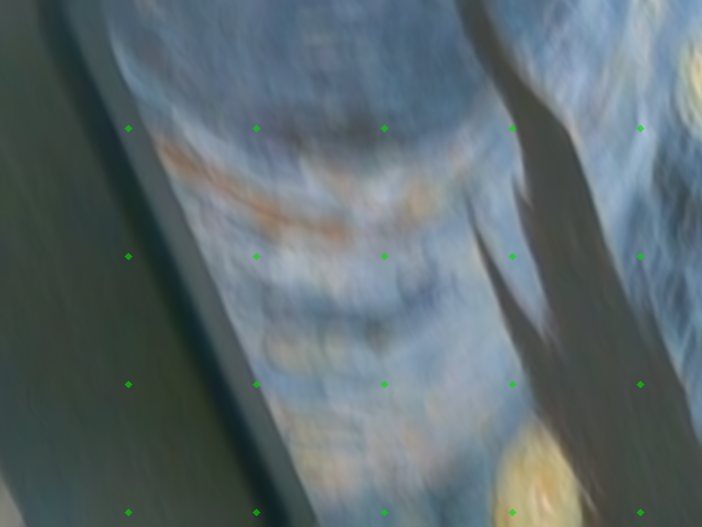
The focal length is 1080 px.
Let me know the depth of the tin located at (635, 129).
Roughly 0.100 m.
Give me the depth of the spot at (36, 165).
Roughly 0.078 m.
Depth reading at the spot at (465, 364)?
Roughly 0.088 m.
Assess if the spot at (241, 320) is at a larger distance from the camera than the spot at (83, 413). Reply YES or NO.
NO.
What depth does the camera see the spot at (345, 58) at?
Roughly 0.081 m.
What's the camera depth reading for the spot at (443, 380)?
Roughly 0.087 m.
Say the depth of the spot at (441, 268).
Roughly 0.087 m.
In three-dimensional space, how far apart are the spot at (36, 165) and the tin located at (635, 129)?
Roughly 0.054 m.
